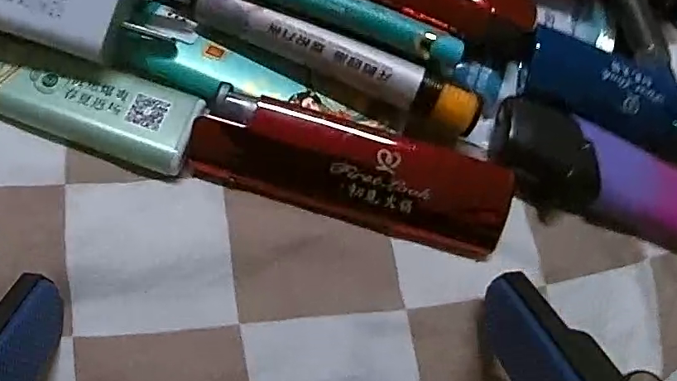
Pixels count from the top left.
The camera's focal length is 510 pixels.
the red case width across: 2.3 centimetres
